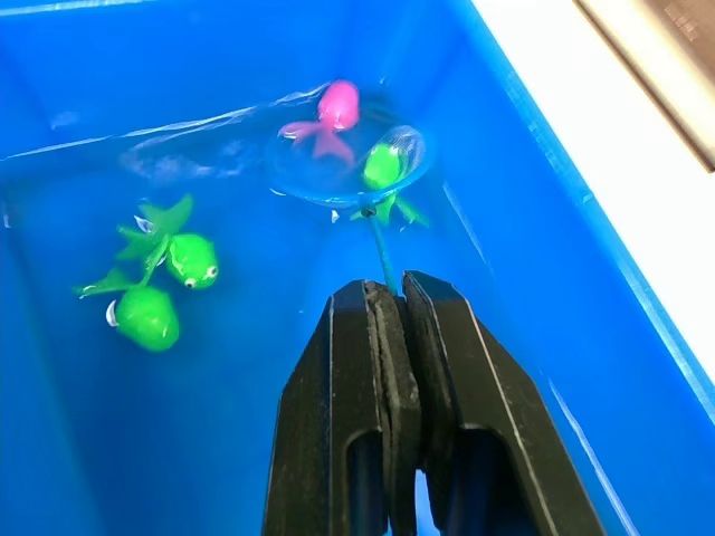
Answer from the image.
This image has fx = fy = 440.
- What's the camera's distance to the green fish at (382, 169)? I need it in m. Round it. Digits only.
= 0.18
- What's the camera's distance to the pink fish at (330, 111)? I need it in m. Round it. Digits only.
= 0.19
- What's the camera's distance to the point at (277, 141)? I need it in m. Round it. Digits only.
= 0.19
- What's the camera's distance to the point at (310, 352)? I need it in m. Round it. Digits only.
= 0.07
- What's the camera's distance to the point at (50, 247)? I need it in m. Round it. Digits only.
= 0.15
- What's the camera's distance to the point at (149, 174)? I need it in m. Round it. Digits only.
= 0.17
